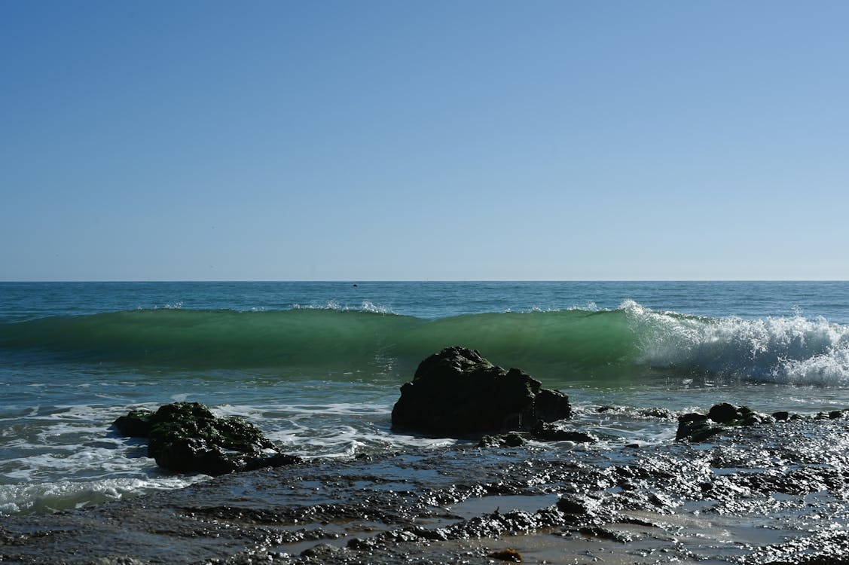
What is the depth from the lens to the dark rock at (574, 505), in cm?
443.0
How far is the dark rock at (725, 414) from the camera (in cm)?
799.2
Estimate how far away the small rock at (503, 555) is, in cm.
360.6
